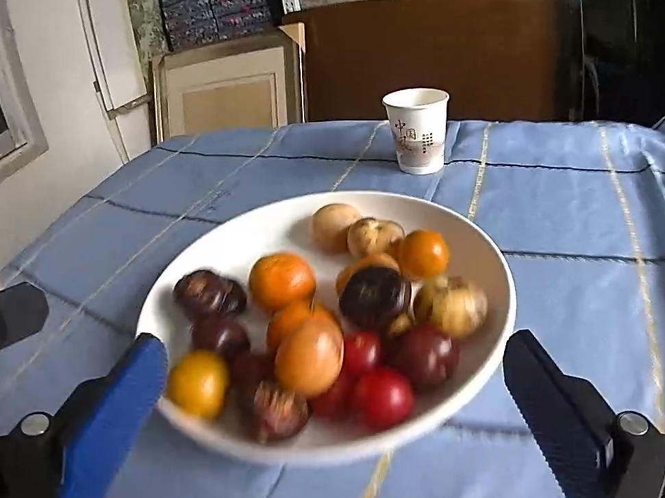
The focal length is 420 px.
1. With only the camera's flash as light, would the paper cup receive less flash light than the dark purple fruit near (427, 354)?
yes
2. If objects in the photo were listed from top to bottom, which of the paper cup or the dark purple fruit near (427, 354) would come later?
the dark purple fruit
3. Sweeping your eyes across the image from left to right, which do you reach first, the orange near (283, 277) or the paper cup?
the orange
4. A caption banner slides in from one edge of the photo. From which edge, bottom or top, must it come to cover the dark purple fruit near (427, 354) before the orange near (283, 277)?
bottom
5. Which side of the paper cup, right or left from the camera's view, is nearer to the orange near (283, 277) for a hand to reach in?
left
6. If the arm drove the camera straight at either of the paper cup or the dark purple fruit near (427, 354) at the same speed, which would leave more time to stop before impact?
the paper cup
